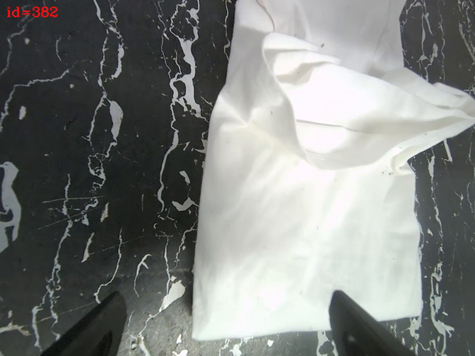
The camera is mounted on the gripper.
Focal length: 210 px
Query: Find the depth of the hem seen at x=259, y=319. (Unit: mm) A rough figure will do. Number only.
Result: 160
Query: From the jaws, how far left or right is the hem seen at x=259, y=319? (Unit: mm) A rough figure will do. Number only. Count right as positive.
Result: 23
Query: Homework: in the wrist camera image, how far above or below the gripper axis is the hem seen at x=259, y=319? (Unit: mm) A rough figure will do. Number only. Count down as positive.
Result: 70
